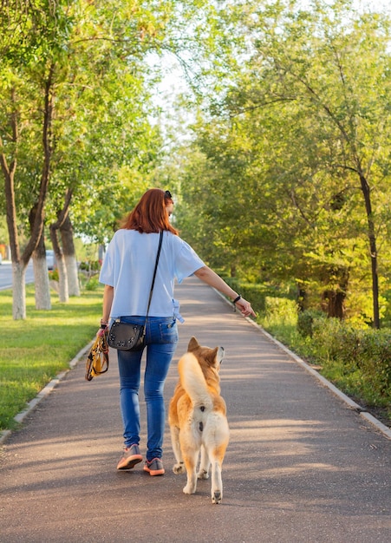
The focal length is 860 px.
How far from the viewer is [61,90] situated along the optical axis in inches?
738

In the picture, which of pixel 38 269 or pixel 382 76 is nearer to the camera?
pixel 382 76

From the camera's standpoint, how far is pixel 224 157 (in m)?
28.1

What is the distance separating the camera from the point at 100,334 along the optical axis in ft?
20.7

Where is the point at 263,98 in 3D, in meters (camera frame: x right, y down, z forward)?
(1.72, -4.34, 21.52)

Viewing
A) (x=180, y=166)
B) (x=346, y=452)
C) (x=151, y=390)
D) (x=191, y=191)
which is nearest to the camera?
(x=151, y=390)

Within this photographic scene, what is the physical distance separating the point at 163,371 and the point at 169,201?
1.21m

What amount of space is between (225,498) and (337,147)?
599 inches

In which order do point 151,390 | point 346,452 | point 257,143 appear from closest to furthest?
point 151,390 → point 346,452 → point 257,143

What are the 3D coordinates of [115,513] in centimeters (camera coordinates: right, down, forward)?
(-48, 146, 518)

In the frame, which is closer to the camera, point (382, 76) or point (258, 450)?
point (258, 450)

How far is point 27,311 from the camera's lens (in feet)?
85.6

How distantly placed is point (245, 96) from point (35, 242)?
6.48 meters

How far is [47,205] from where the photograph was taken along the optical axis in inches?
980

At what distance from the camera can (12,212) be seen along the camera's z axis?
21.2m

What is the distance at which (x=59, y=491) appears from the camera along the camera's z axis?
18.9 feet

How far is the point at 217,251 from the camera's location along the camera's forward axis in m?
49.3

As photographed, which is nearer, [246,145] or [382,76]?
[382,76]

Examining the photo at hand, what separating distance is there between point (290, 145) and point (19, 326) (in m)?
8.23

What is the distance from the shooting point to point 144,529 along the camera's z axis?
16.0 ft

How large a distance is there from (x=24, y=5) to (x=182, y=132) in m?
47.3

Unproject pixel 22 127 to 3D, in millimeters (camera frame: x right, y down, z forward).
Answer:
(-4282, -3565, 21172)

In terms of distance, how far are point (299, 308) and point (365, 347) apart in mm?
18040
